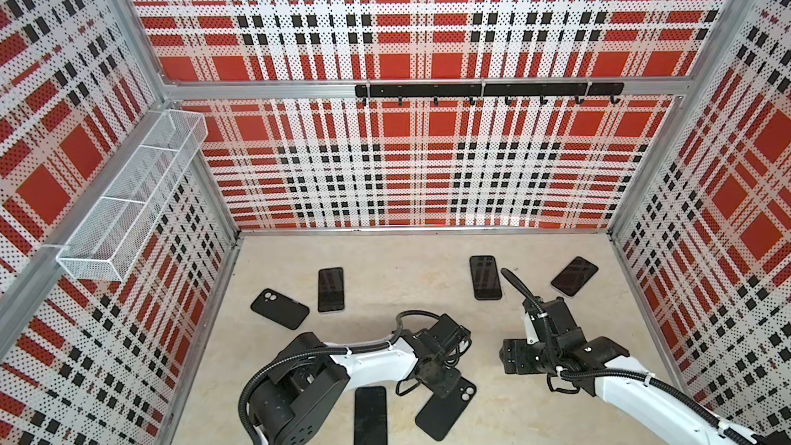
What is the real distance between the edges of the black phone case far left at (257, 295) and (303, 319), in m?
0.149
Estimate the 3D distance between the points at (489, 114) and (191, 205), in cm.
80.1
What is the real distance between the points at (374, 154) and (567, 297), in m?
0.641
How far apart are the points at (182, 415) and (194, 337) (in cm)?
23.1
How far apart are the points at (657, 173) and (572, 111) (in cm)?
30.4
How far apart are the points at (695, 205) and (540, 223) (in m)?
0.416
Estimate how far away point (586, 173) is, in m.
1.130
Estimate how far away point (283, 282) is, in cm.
110.9
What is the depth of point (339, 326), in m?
1.029
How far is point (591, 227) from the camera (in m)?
1.259
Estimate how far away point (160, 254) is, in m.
0.924
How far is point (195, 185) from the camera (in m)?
1.083
